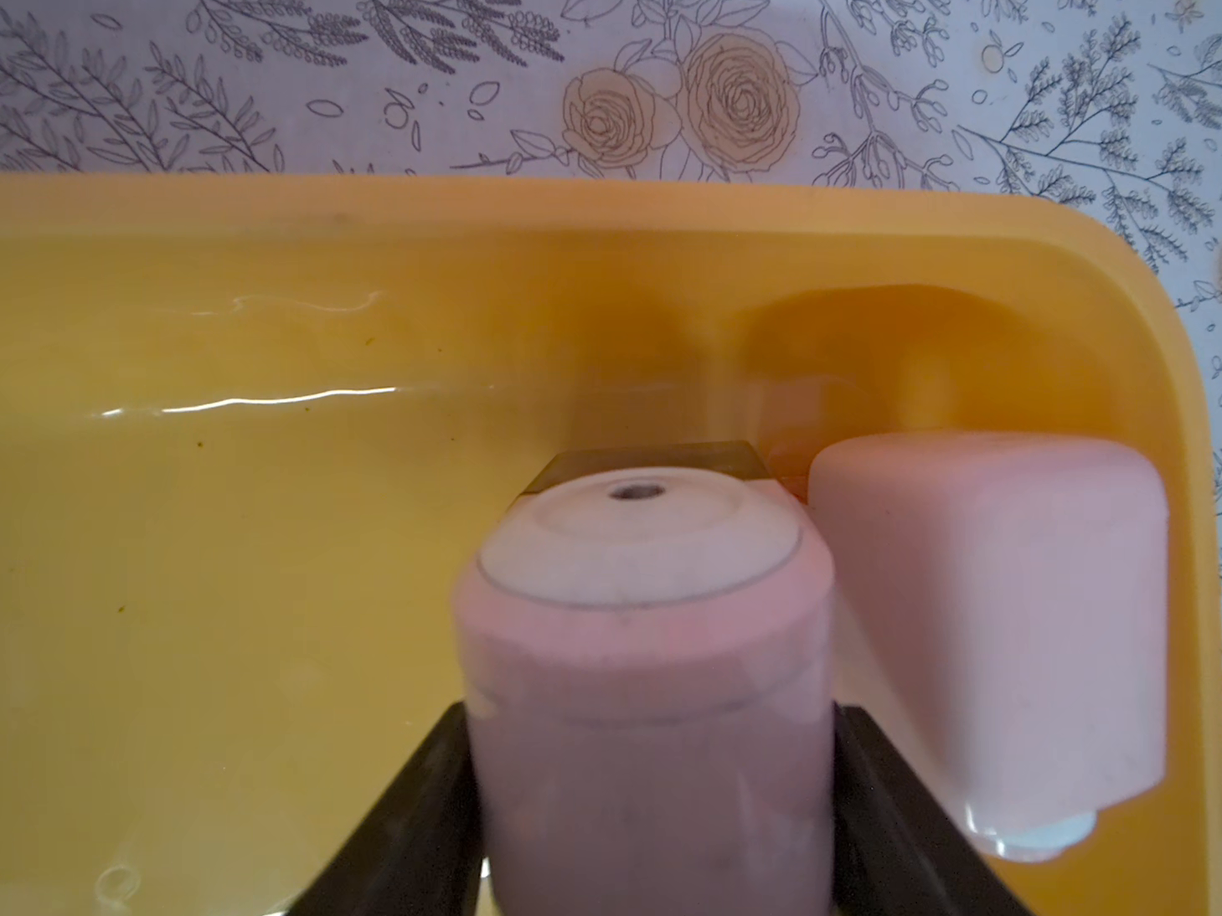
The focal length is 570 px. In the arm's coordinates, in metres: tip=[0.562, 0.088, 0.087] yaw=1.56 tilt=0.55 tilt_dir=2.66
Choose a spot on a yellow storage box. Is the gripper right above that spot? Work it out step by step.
Yellow storage box: pixel (1156, 295)
Spot straight below the gripper: (583, 619)
Gap right in the image ≈ 0.106 m
Gap up in the image ≈ 0.077 m
Image right, in the arm's axes = (cos(yaw), sin(yaw)) = (cos(1.56), sin(1.56)) = (0.011, 1.000)
Image up, in the arm's axes = (-sin(yaw), cos(yaw)) = (-1.000, 0.011)
Move = gap right × image right + gap up × image up = 0.106 × (0.011, 1.000) + 0.077 × (-1.000, 0.011) = (-0.076, 0.107) m
Goal = tip + move = (0.562, 0.088) + (-0.076, 0.107) = (0.486, 0.195) m
Length of the move = √((-0.076)² + 0.107²) = 0.131 m
Lined up (within 0.02 m)? 0.131 ≥ 0.02, so no
